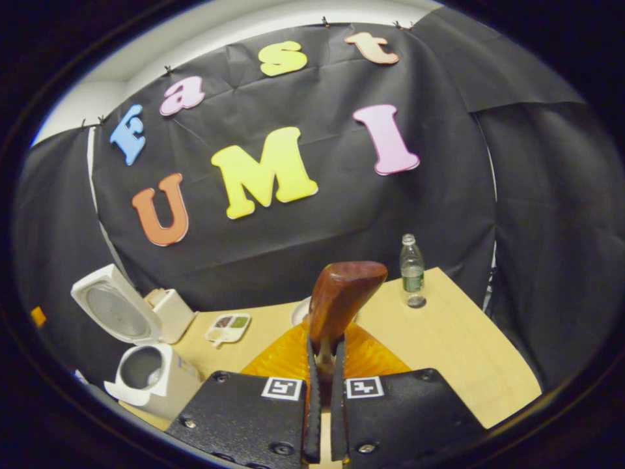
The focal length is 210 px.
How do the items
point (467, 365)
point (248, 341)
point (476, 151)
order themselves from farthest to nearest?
point (476, 151)
point (248, 341)
point (467, 365)

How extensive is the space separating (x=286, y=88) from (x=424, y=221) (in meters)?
0.79

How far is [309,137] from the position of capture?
0.67m

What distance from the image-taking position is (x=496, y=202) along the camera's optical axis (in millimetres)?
634

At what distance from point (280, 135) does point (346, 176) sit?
29.5 centimetres

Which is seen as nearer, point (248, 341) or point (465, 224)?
point (248, 341)

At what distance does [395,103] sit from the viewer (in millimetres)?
600

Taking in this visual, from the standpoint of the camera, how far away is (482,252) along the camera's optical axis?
726mm

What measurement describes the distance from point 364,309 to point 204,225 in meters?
0.67

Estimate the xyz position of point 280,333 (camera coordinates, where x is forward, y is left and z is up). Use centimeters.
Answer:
(55.0, 9.6, -33.1)

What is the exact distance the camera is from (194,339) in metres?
0.57

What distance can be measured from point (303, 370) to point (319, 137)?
29.46 inches

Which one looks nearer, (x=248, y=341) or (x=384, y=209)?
(x=248, y=341)

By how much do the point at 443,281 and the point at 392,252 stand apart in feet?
0.80

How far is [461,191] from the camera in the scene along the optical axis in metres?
0.67

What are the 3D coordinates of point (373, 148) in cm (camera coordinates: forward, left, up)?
(65.5, -20.9, 34.4)

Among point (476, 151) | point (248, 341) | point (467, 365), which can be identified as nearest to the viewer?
point (467, 365)

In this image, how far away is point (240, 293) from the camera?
0.80 m

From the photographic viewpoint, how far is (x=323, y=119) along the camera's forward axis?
2.129 ft

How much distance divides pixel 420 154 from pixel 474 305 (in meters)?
0.60

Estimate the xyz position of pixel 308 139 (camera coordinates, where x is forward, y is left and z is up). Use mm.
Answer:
(671, 16, 382)

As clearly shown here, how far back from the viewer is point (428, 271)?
622 mm
